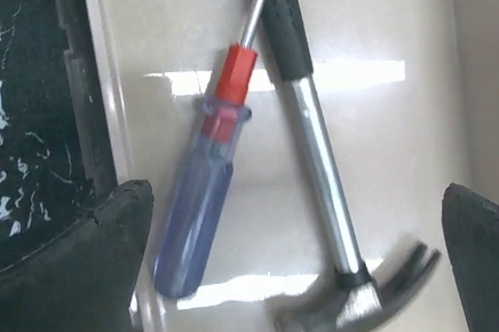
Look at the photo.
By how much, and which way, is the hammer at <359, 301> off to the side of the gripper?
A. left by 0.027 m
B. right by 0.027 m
B
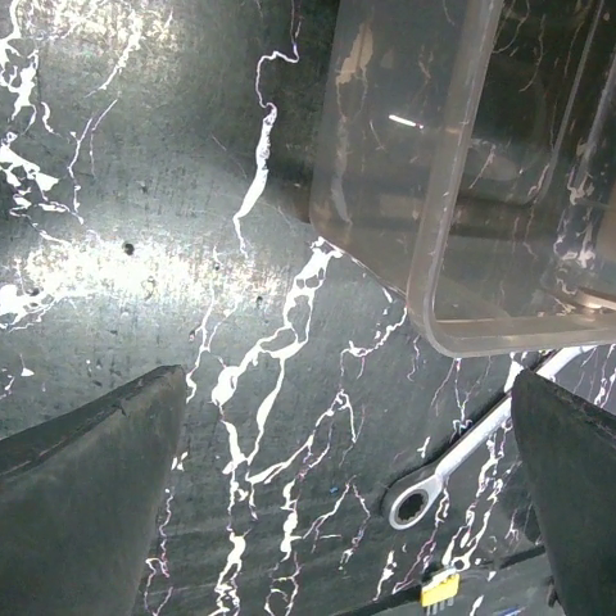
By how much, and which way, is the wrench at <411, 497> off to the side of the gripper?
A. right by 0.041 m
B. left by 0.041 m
A
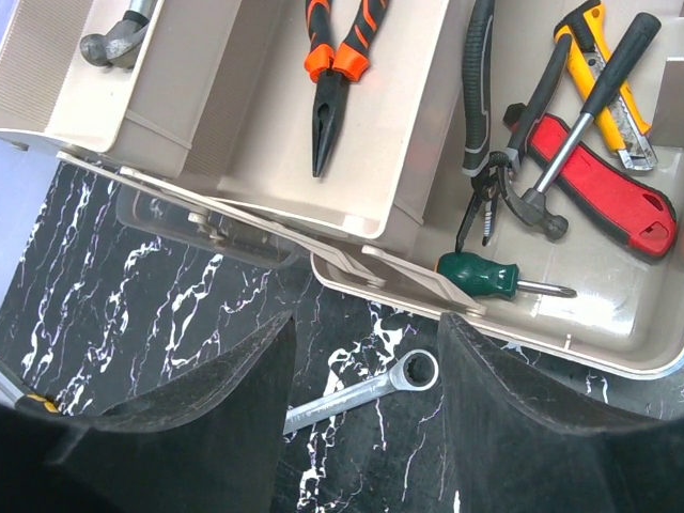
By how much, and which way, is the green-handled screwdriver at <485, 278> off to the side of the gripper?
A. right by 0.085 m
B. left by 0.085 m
A
